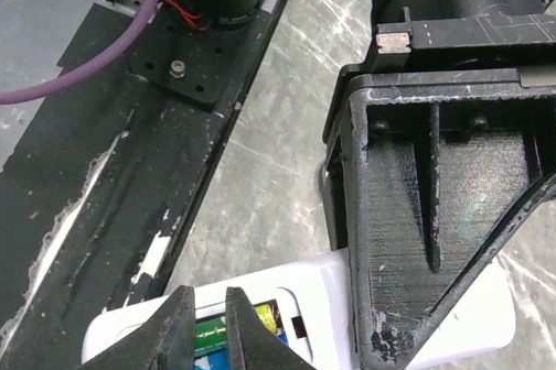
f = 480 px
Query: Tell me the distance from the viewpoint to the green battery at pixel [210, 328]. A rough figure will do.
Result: 15 centimeters
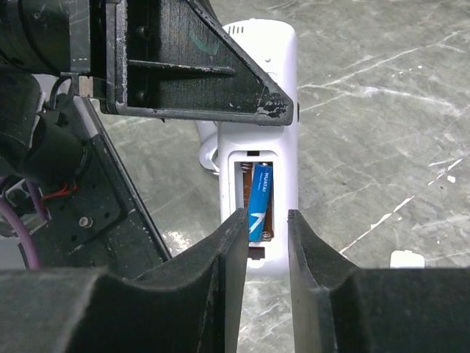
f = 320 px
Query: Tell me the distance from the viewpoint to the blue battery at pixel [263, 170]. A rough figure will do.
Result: 17 centimeters
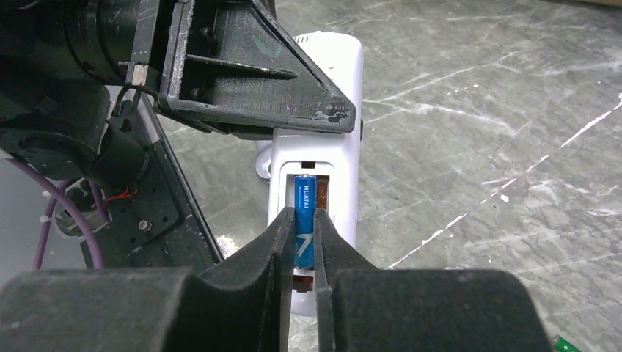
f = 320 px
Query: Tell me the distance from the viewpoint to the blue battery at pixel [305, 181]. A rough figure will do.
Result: 14 centimeters
